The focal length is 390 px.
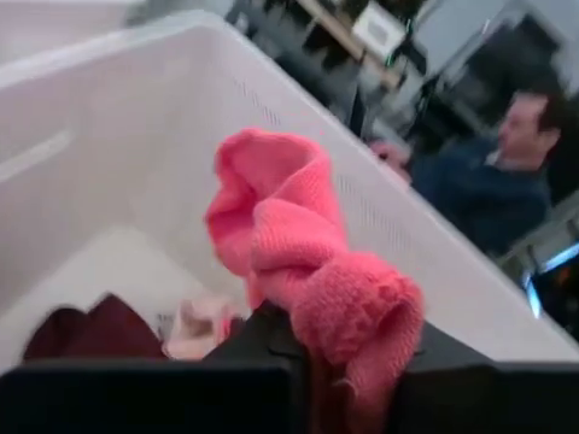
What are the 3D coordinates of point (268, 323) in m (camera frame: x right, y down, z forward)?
(-0.004, 0.019, 0.069)

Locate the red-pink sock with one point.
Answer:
(310,271)

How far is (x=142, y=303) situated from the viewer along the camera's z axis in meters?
0.341

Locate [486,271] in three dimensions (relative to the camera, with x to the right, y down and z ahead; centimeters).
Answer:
(14.0, 3.9, 27.9)

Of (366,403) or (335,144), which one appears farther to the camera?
(335,144)

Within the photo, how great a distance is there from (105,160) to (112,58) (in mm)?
80

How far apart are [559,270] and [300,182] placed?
249.8 centimetres

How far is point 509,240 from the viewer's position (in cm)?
129.8

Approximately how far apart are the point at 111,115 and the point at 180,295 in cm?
19.8

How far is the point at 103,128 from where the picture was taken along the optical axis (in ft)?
0.723

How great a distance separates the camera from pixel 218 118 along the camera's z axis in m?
0.281

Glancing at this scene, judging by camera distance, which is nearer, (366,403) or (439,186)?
(366,403)

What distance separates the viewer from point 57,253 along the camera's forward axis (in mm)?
291

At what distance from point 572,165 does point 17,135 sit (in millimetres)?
4388

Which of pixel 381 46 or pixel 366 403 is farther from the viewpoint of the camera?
pixel 381 46

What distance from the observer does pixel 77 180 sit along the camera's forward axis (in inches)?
9.34

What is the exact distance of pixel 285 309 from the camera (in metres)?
0.074

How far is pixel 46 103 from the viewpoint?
0.168 meters
